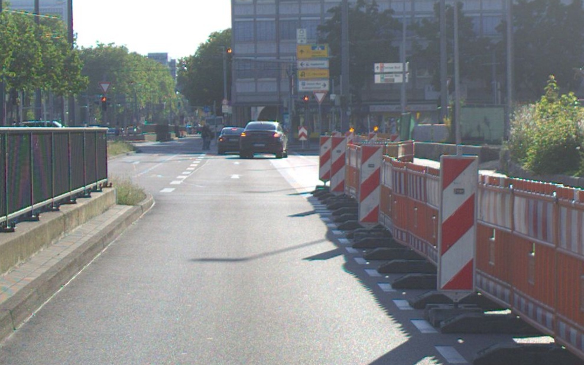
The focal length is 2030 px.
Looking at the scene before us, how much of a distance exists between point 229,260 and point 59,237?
83.4 inches

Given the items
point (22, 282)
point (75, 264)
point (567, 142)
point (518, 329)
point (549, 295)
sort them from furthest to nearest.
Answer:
point (567, 142), point (75, 264), point (22, 282), point (518, 329), point (549, 295)

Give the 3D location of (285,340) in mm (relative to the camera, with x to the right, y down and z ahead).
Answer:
(-42, 1100, 14183)

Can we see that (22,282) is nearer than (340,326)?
No

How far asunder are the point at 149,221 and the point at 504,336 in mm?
16628

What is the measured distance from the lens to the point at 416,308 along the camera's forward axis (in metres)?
16.9

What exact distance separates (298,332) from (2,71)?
5526 centimetres

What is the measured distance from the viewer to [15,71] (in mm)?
68827

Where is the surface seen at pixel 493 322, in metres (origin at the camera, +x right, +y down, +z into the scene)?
(1.47, 1.01, 14.84)

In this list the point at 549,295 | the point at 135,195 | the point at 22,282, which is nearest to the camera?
the point at 549,295

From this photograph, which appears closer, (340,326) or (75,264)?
(340,326)

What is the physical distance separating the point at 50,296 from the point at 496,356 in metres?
4.85

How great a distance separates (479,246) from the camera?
51.2ft

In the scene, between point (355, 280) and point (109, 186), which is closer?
point (355, 280)

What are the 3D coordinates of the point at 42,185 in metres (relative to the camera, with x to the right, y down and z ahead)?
(-2.69, 0.04, 21.80)

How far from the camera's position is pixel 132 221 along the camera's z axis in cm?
2830

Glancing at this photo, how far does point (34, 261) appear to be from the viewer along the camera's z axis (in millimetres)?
18930

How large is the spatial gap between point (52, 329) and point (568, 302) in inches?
158

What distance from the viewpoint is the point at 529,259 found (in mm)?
15080

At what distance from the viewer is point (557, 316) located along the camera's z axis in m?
13.3

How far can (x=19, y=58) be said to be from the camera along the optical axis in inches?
2694

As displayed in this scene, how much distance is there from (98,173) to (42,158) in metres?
7.40

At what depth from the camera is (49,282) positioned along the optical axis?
17274 mm
